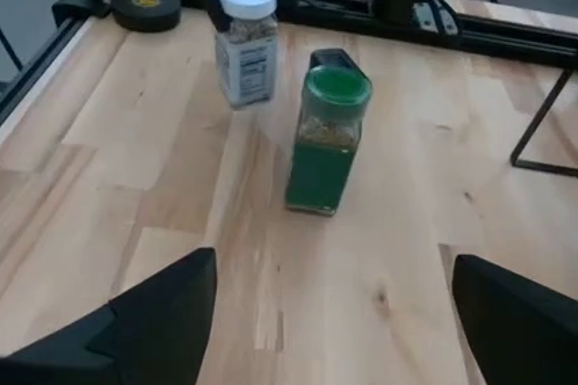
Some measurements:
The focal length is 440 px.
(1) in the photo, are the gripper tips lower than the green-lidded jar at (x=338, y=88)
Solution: Yes.
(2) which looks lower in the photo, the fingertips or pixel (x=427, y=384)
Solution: In the photo, pixel (x=427, y=384) appears lower than the fingertips.
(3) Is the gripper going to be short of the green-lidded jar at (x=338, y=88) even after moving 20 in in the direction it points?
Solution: No
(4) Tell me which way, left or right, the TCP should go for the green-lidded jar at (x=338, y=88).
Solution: Right, that's it.
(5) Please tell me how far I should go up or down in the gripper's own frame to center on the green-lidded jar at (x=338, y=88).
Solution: The gripper should go 0.8 in up.
